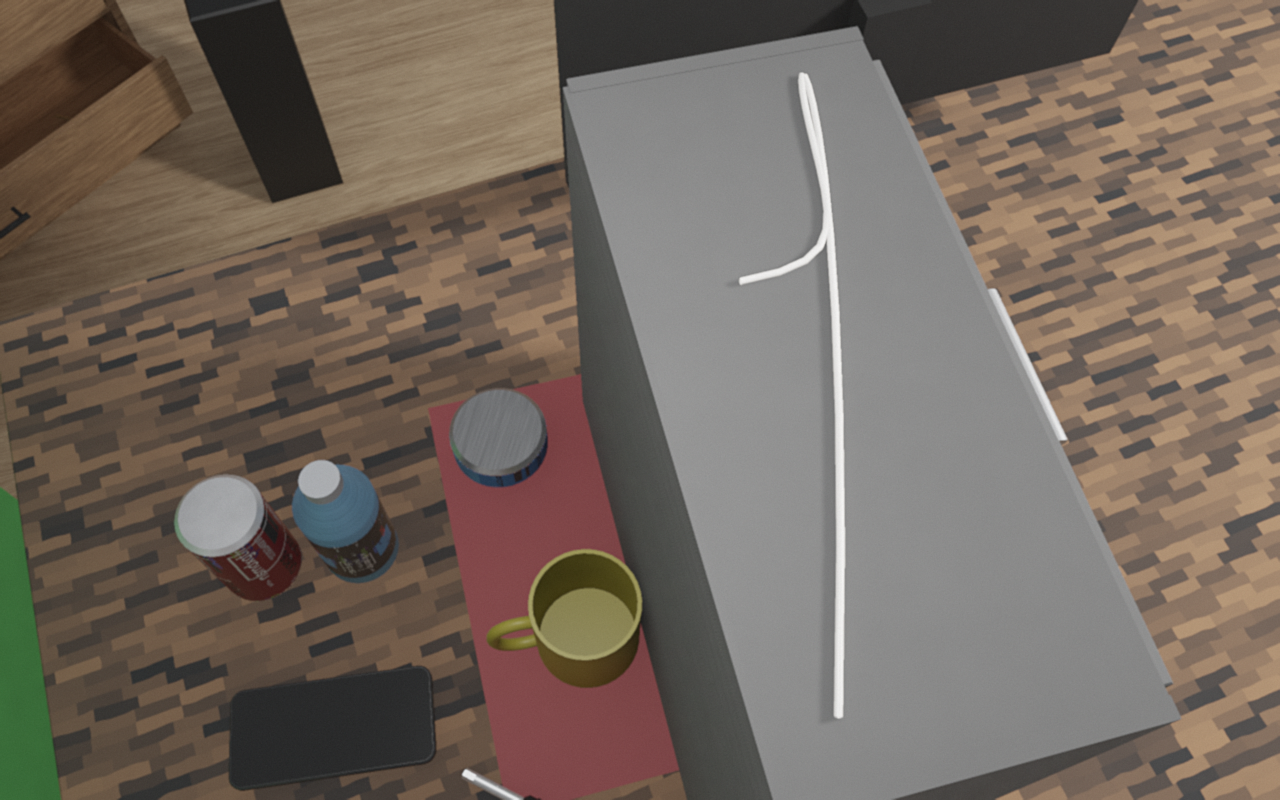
From the camera, how far is the can at (238, 537)? Answer in cm.
82.0
farther from camera: the bottle at (345, 521) or the surface at (186, 202)?
surface at (186, 202)
Estimate the camera's range to the surface at (726, 306). Answer in cm.
58.3
In this image, is the surface at (802, 131) over 100 centimeters away from the camera? Write 1 for yes and 0 for no.
0
distance from camera to the surface at (1171, 766)? Answer in cm.
87.5
camera to the surface at (301, 721) distance pls
Answer in cm.
87.1
Which has the larger distance to the camera, the surface at (685, 305) or the surface at (458, 430)?
surface at (458, 430)
